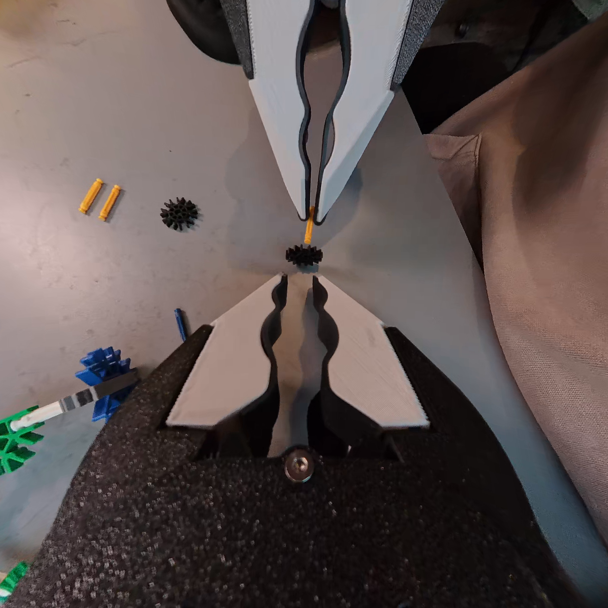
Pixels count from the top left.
Along the optical axis, what's the offset from point x=582, y=232 to the grey table near x=131, y=115? Give it in meters. Tell me briefly. Answer: 0.058 m behind.
Quick one: depth of point x=510, y=59? Give it in meters. Answer in a sentence. Answer: It's about 1.306 m away.
Estimate the camera's range to the black gear near x=304, y=255. Give it in meters. Answer in a sentence. Answer: The camera is 0.154 m from the black gear near x=304, y=255.
I'm wondering how far point x=457, y=196 is from point x=510, y=59. Give it in meters. Tell me briefly. Answer: roughly 1.854 m
What is the distance between the camera and point x=455, y=210? Give it in meters. Answer in a sentence. Answer: Point x=455, y=210 sits about 0.203 m away.
